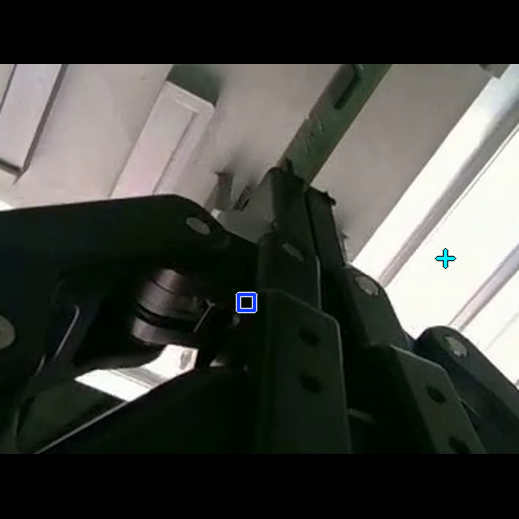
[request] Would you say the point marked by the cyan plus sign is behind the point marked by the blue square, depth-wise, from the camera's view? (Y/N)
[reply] Y.
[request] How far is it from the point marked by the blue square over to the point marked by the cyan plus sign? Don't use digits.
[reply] Fifteen centimetres.
